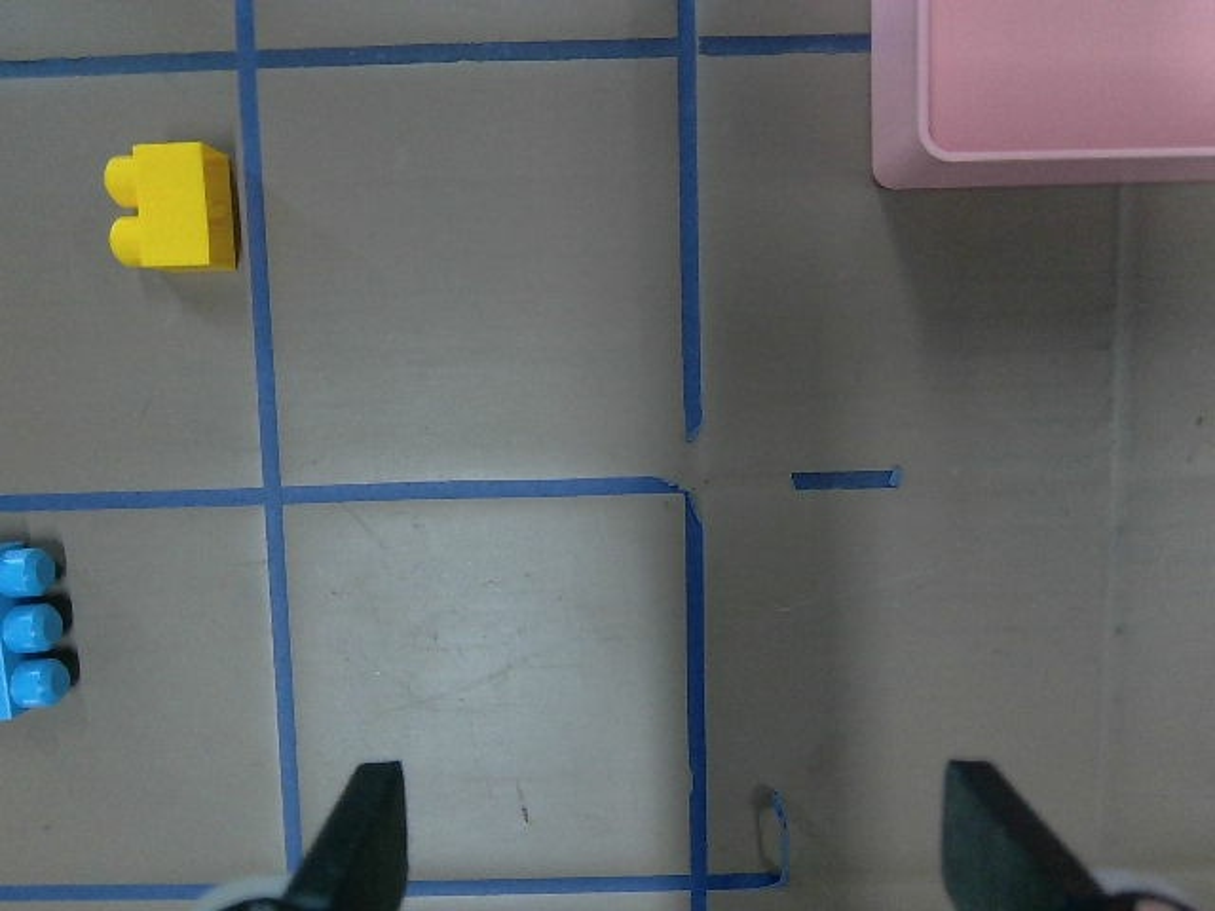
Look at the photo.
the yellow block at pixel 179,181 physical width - 6 cm
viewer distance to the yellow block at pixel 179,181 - 46 cm
